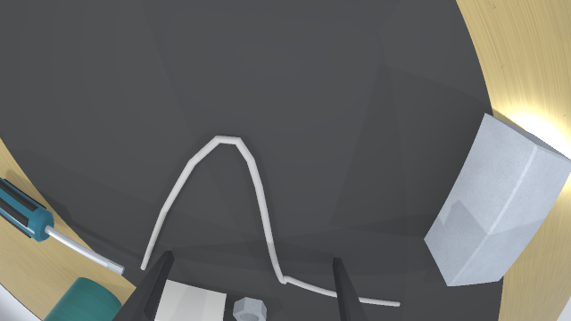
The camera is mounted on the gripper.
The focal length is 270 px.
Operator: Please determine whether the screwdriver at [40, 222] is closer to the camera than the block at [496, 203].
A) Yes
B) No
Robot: B
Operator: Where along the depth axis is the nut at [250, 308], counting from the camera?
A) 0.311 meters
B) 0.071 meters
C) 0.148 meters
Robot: C
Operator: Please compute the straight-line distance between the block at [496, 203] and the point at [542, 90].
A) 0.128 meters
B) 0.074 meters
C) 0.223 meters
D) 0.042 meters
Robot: B
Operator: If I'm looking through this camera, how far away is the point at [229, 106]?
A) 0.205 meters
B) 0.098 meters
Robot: B
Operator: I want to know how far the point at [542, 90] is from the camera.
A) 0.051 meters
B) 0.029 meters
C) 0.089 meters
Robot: C
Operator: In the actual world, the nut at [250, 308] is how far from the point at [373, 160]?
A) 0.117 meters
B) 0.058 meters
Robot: A
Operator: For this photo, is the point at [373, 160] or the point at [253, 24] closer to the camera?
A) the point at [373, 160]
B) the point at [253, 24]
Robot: B
